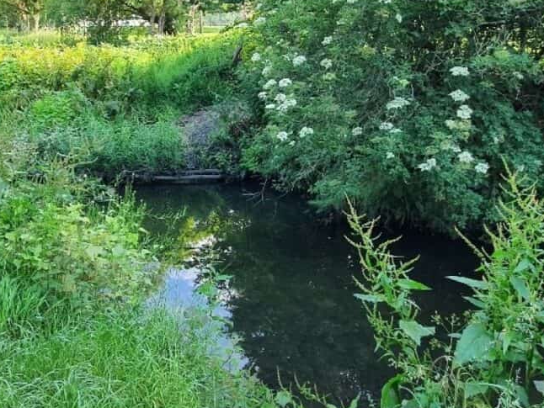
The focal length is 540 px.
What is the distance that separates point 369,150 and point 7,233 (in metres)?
2.81

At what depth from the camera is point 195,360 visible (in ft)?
10.1

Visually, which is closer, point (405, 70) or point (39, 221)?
point (39, 221)

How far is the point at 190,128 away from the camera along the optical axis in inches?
347

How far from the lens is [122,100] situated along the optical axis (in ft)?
31.3

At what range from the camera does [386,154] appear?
175 inches

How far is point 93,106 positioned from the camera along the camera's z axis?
9.13 m

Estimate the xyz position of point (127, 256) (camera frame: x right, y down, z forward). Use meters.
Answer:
(-0.95, 0.34, 3.56)

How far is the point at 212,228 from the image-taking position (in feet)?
21.6

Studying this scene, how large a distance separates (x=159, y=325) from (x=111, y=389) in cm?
68

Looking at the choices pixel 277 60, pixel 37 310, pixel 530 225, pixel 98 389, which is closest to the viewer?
pixel 530 225

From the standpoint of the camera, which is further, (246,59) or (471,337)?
(246,59)

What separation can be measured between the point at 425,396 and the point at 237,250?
12.3ft

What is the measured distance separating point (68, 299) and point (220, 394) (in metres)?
1.07

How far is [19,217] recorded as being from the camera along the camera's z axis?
342cm

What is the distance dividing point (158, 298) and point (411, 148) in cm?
235

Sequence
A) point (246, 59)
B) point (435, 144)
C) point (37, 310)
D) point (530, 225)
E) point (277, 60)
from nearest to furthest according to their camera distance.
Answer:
point (530, 225) < point (37, 310) < point (435, 144) < point (277, 60) < point (246, 59)

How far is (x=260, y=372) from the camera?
145 inches

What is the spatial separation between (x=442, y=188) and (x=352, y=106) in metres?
1.12

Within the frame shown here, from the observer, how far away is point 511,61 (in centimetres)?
422

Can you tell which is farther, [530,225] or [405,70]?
[405,70]

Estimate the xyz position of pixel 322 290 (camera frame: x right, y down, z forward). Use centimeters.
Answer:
(45, 77, 488)

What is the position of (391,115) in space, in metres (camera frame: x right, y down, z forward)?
(1.02, -0.76, 4.55)
